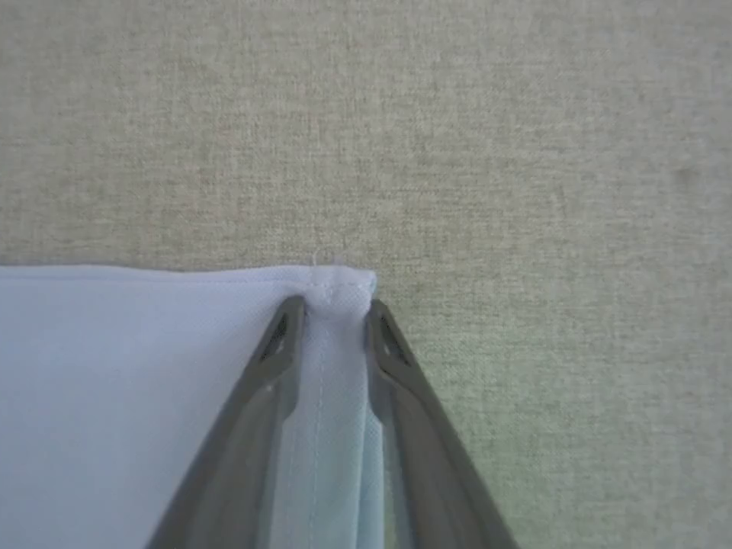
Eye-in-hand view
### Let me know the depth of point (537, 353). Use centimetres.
10.7 centimetres.

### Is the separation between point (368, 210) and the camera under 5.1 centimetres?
No.

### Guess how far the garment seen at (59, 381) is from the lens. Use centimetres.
9.1 centimetres.

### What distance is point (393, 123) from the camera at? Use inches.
4.3 inches.

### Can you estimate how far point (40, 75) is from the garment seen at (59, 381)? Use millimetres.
92 millimetres.

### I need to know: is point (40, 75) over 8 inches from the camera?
No.

